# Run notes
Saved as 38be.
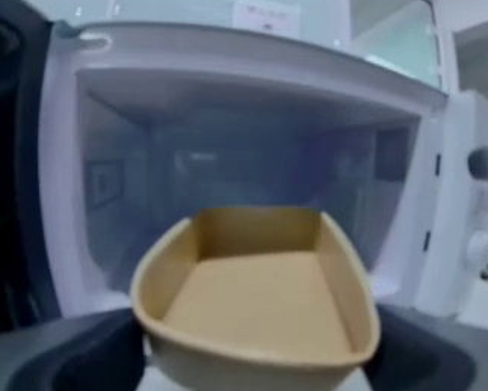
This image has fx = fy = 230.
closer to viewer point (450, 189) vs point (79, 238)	Point (79, 238)
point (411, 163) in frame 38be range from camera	18.8 cm
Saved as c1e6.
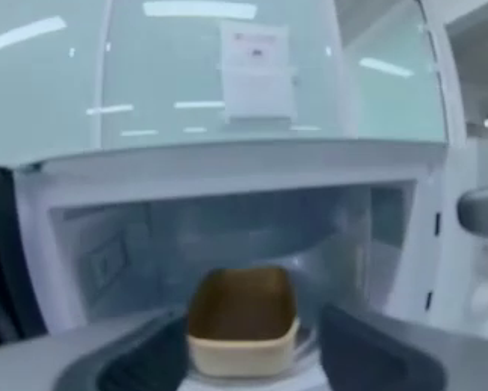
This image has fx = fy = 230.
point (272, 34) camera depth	91.1 cm
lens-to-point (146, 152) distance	12.7 cm
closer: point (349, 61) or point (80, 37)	Point (80, 37)
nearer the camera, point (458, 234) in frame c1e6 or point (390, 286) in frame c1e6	Point (458, 234) in frame c1e6
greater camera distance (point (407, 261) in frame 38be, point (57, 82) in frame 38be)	Point (407, 261) in frame 38be
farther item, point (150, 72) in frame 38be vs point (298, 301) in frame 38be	Point (150, 72) in frame 38be
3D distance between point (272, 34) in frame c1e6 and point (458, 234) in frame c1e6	108.8 cm
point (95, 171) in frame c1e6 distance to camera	12.5 cm
